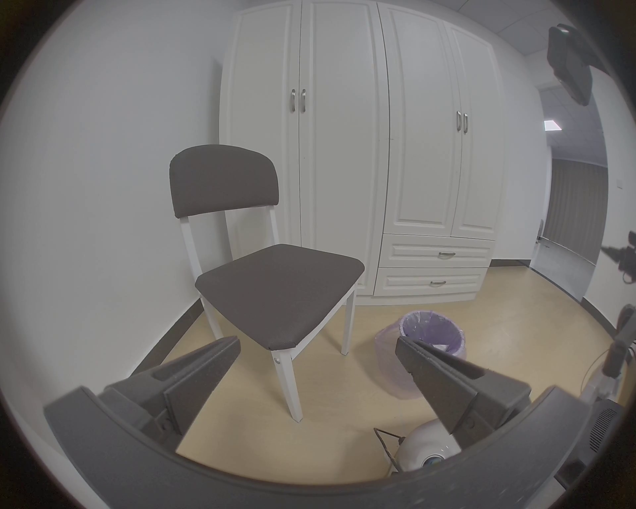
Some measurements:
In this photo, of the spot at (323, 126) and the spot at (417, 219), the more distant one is the spot at (417, 219).
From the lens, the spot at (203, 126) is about 29.2 inches away.
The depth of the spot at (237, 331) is 30.2 inches.
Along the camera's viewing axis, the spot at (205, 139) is 31.0 inches out.
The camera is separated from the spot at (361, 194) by 29.2 inches.
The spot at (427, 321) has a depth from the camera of 22.0 inches.
